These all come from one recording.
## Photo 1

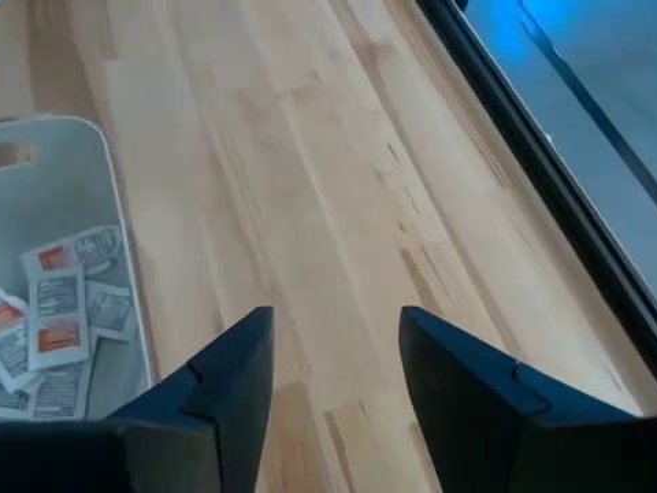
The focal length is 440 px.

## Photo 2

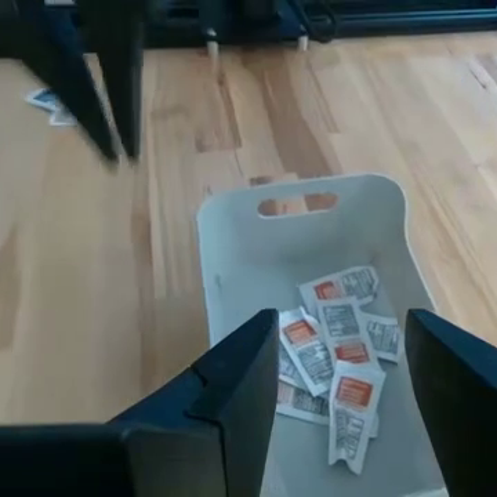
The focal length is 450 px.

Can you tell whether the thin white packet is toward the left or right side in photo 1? left
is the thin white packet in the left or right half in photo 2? right
